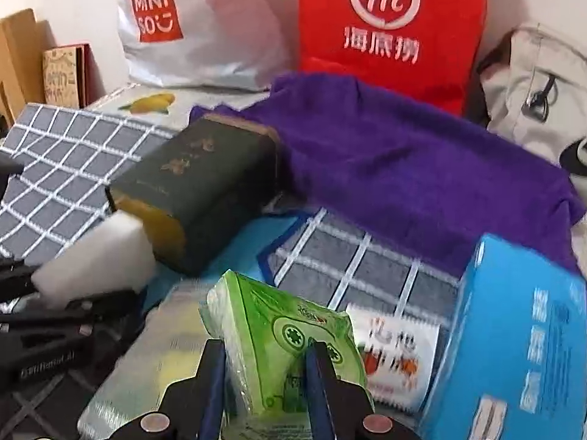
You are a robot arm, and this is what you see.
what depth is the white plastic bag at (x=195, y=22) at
38.7 centimetres
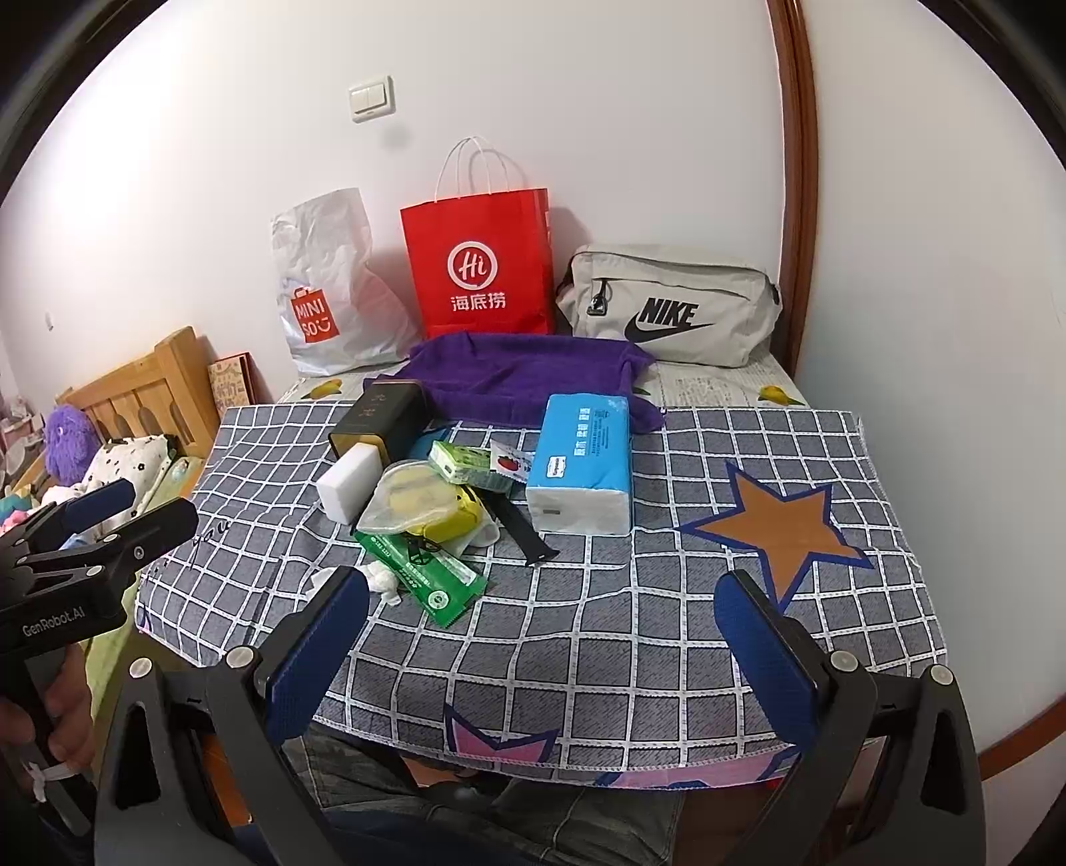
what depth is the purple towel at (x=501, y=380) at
59.9 centimetres
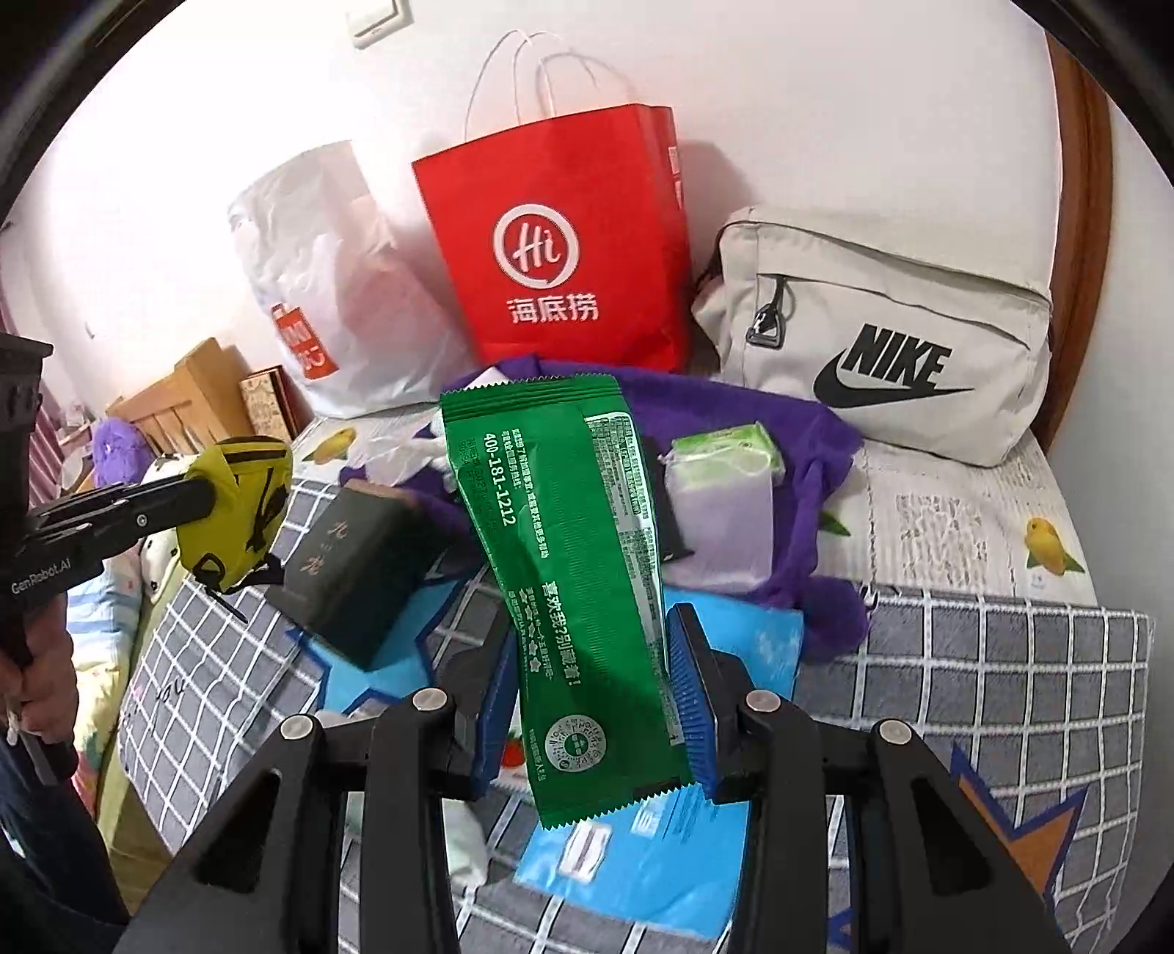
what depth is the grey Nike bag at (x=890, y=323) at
28.1 centimetres
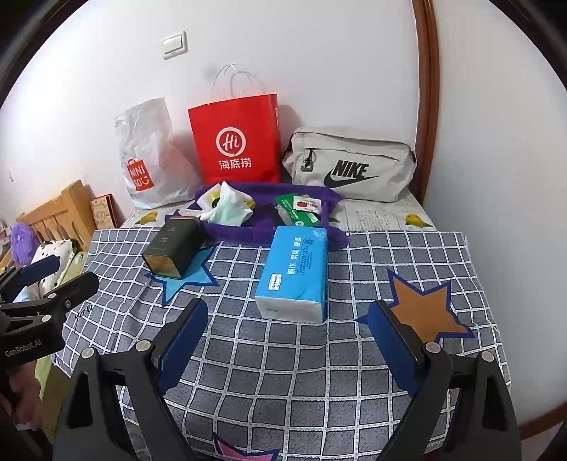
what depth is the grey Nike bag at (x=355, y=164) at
51.4 centimetres
